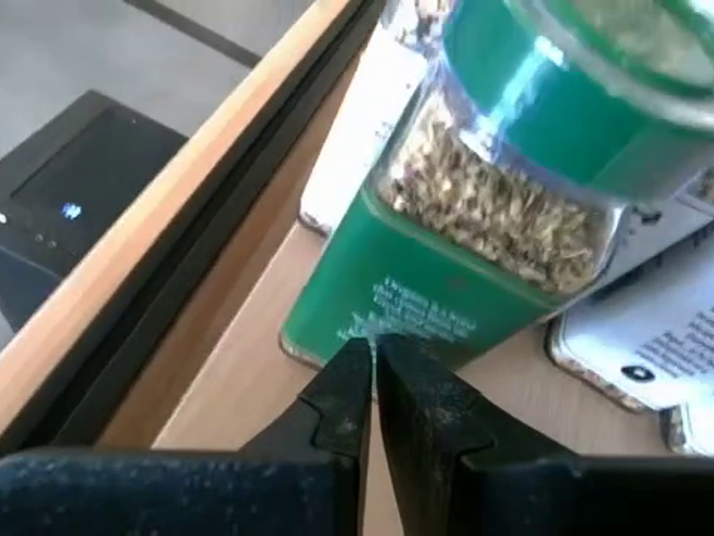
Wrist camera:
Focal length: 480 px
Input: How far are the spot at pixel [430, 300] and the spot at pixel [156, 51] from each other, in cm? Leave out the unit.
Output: 150.5
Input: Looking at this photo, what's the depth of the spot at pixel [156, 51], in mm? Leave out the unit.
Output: 1335
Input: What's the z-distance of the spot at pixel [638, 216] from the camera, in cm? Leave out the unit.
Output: 12.2
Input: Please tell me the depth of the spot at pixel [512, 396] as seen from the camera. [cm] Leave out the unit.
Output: 16.2
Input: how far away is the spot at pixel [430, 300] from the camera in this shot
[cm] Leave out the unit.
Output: 9.7
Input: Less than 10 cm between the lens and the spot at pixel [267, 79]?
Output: no
